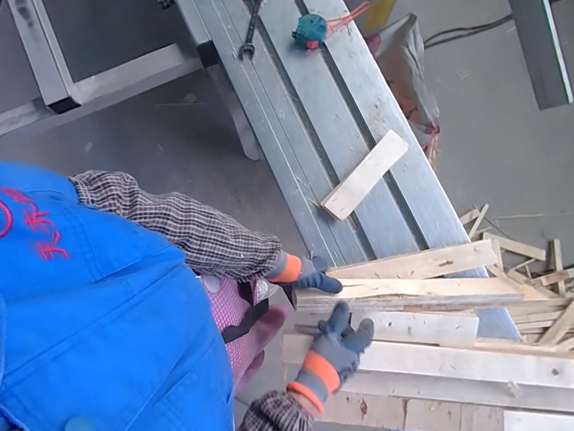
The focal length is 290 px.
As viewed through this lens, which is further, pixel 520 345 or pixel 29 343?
pixel 520 345

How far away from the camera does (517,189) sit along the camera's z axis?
1437 millimetres

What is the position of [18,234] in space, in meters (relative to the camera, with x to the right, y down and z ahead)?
(-0.163, 0.011, 0.173)

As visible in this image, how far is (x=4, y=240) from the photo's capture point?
16.9cm

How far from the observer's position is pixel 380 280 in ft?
1.763

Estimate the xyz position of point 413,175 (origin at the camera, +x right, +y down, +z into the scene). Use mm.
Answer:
(270, -86, 628)

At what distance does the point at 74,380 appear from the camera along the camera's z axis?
15.0 cm

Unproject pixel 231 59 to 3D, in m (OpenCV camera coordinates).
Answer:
(-0.128, -0.354, 0.666)

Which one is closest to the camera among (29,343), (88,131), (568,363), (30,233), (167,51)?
(29,343)

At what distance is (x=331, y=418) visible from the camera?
524mm

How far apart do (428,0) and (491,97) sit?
56.0 centimetres

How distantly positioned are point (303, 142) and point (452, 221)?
1.169 feet

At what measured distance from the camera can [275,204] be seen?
4.556ft

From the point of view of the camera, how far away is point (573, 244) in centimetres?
135.8

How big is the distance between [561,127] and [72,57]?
2355mm

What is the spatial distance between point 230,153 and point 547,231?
151.3 centimetres

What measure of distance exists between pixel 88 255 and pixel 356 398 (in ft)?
1.711

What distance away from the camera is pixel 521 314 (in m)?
1.178

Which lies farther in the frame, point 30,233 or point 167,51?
point 167,51

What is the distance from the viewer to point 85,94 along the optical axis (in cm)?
66.5

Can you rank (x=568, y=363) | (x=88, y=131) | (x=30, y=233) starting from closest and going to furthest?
1. (x=30, y=233)
2. (x=568, y=363)
3. (x=88, y=131)

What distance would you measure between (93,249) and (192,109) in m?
1.137
